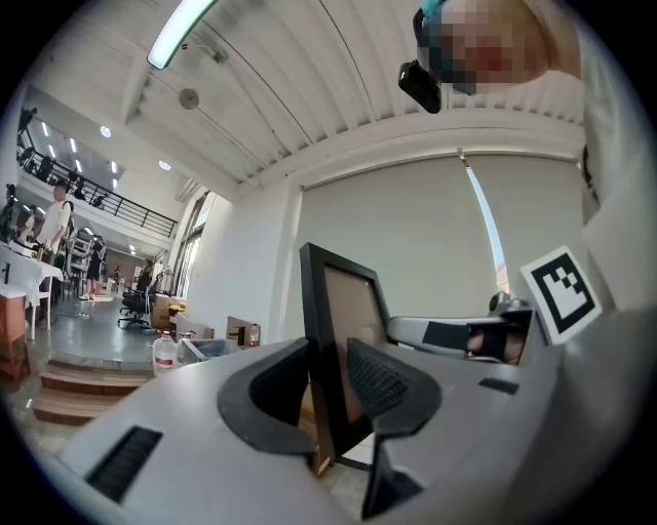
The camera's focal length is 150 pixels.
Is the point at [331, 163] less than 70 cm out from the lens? No
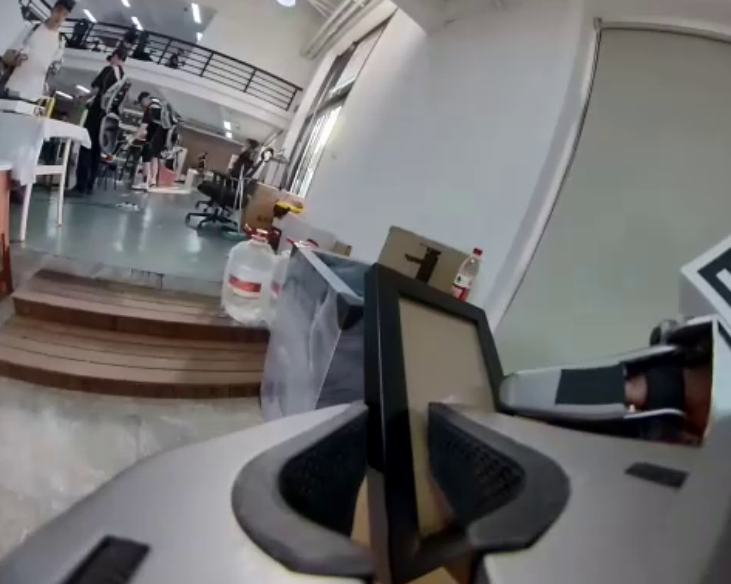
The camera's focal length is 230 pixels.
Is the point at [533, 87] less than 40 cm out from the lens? No
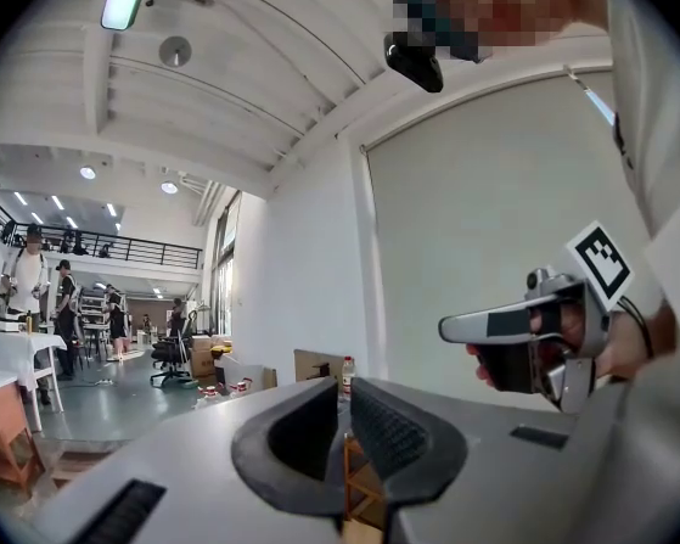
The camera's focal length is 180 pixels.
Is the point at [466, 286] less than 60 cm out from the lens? No
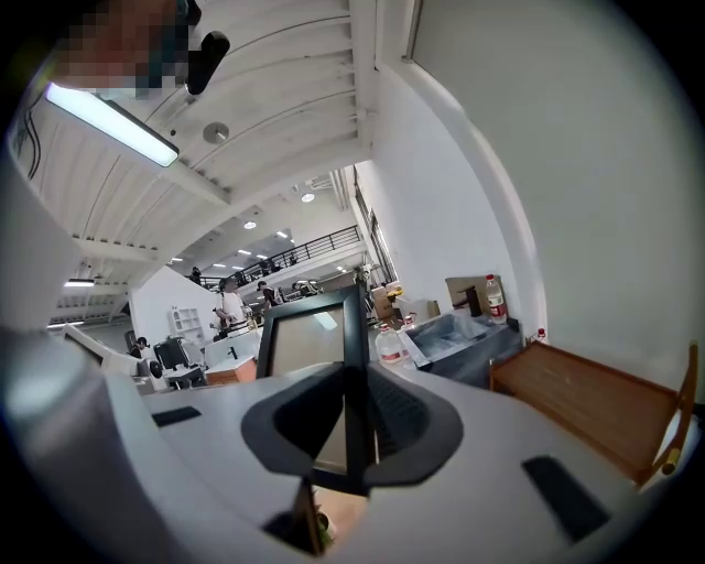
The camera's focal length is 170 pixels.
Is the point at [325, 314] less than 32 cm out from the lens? Yes
